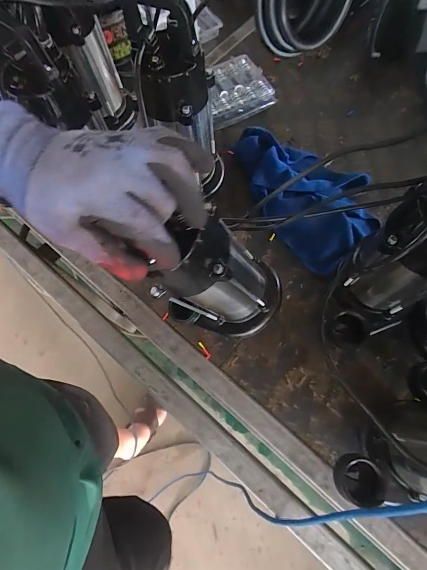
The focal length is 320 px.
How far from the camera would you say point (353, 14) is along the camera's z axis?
0.777 m

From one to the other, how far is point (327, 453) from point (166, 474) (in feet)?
3.071

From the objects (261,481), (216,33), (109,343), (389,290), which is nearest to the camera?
(389,290)

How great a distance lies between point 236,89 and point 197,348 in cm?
53.2

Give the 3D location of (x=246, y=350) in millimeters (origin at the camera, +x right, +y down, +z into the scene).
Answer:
(53, 107, 518)

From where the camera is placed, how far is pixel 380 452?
15.87 inches

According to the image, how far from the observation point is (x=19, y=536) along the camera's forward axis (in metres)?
0.219

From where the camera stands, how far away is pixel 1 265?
1538 mm

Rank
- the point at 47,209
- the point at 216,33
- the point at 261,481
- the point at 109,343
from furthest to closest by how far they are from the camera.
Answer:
the point at 216,33, the point at 109,343, the point at 261,481, the point at 47,209

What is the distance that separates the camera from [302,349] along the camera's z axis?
0.518m

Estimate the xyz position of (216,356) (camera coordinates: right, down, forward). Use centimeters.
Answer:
(0.5, 11.4, 51.4)

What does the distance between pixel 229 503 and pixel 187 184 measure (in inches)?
47.10

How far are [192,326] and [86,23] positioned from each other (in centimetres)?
48.4

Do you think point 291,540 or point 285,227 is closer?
point 285,227

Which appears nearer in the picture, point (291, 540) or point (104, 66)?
point (104, 66)

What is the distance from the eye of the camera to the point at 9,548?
210mm

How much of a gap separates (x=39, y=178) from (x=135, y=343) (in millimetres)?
355

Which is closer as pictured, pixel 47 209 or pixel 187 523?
pixel 47 209

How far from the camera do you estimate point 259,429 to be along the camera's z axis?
0.478 meters

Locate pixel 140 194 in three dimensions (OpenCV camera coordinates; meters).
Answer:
(-0.052, -0.064, 0.226)

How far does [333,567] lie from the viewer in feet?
1.358

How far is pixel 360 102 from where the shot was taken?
27.05 inches

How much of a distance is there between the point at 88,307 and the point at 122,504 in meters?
0.428
